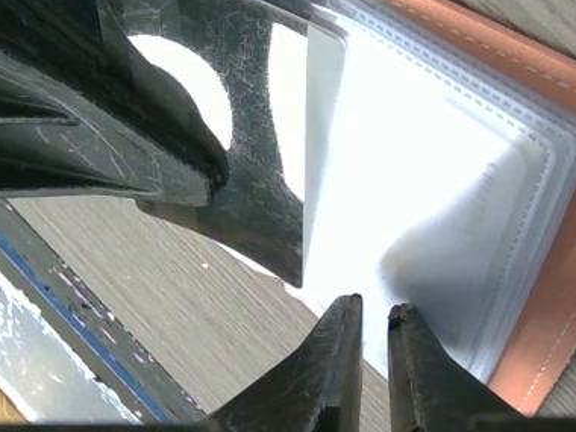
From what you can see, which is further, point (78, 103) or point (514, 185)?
point (78, 103)

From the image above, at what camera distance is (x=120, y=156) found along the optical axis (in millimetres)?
164

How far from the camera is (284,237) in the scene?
16.6 cm

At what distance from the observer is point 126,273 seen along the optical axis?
0.306 metres

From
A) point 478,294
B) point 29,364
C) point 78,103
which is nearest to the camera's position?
point 478,294

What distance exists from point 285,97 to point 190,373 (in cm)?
21.6

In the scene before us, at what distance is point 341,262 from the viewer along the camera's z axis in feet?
0.505

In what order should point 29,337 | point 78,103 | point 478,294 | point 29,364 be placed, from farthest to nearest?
1. point 29,364
2. point 29,337
3. point 78,103
4. point 478,294

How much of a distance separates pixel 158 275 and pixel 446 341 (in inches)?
6.47

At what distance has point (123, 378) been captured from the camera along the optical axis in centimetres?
40.3

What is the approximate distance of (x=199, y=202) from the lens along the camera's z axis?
17.2 centimetres

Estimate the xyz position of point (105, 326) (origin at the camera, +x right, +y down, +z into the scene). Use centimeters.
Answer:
(-9.9, 6.1, 37.9)

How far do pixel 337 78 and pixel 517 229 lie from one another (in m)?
0.043

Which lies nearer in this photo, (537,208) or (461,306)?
(537,208)

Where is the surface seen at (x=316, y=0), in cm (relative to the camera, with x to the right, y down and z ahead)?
(0.6, -3.9, 12.2)

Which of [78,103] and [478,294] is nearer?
[478,294]

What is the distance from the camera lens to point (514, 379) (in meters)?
0.143

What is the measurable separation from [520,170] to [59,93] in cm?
9.7

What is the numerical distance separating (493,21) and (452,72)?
11 millimetres

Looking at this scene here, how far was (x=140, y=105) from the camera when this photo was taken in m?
0.157

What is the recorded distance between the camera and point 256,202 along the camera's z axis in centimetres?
16.4

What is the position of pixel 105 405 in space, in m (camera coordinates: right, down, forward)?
(-0.125, 0.133, 0.478)

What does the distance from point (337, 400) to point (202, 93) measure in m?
0.084
